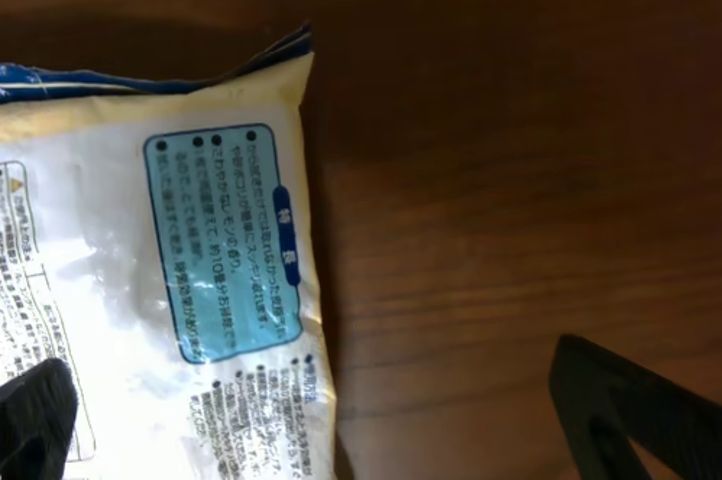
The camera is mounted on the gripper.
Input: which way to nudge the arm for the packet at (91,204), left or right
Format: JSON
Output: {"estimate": "left"}
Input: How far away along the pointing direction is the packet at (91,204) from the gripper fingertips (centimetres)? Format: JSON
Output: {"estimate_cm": 4.4}
